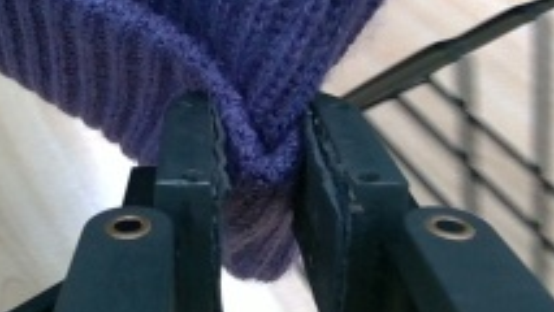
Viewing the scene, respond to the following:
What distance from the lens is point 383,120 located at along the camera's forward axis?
0.368 meters

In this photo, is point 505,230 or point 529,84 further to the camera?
point 529,84

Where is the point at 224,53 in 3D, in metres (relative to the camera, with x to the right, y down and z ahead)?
(-0.008, -0.016, 0.088)

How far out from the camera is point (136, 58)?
9.5cm

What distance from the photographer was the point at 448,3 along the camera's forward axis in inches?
17.65

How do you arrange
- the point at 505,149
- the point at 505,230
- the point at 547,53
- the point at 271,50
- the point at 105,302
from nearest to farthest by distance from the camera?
the point at 105,302, the point at 271,50, the point at 505,230, the point at 505,149, the point at 547,53

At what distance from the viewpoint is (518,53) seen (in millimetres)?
421

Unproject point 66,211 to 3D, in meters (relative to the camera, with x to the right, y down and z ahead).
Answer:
(-0.117, 0.031, 0.307)

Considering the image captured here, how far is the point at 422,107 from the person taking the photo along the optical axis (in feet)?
1.246

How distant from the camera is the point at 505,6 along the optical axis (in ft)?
1.482

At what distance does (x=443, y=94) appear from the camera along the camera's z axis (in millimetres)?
388

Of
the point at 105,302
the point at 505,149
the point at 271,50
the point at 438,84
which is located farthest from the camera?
the point at 438,84

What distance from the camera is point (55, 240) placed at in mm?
297

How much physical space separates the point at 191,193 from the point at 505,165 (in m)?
0.328

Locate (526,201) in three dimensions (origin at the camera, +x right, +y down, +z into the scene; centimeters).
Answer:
(14.1, 2.5, 34.6)

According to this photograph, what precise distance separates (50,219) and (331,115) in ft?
0.839

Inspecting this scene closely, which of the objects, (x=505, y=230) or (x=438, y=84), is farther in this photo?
(x=438, y=84)

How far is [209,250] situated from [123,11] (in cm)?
4.4

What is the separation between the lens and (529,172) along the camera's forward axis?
35.9 cm

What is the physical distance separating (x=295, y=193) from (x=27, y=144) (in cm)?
28.4

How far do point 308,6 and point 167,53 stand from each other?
2.6cm

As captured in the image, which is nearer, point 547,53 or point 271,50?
point 271,50
